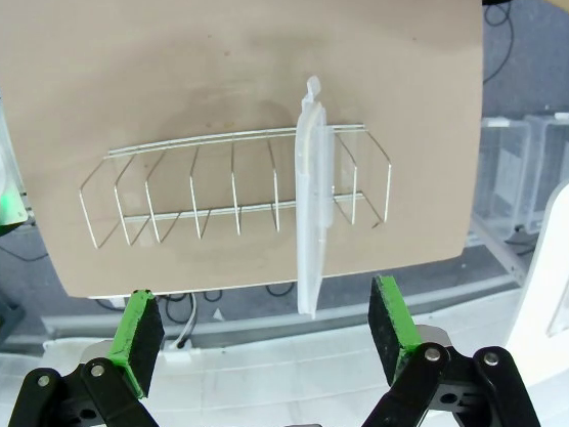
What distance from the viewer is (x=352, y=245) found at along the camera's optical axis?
1.567 feet

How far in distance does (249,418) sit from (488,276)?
4.361ft

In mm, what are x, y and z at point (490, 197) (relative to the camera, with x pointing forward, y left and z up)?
(1384, -857, 67)

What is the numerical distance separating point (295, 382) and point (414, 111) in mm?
1368

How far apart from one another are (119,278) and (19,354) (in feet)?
6.757

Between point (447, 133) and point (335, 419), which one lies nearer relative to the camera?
point (447, 133)

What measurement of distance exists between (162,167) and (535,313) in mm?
735

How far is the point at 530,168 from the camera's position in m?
1.289

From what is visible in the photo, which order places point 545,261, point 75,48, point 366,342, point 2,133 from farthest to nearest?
point 366,342, point 545,261, point 2,133, point 75,48

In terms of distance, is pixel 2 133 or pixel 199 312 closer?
pixel 2 133

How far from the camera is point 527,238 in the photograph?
146.8 cm

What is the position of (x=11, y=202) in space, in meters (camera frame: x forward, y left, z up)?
(0.565, 0.509, 0.020)

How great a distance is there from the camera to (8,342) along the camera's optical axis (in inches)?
70.03

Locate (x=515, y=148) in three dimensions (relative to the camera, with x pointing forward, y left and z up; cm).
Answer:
(127.3, -92.1, 25.5)

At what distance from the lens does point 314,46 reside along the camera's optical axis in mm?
369

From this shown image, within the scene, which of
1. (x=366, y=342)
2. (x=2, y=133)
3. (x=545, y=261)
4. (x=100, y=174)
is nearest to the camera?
(x=100, y=174)

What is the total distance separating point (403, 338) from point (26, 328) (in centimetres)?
233.1

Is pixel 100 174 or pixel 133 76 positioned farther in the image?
pixel 100 174

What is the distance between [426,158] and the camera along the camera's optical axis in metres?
0.429

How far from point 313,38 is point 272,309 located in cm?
142.6

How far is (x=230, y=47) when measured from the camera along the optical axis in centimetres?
36.5

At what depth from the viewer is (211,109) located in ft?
1.288

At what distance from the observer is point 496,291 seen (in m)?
1.741
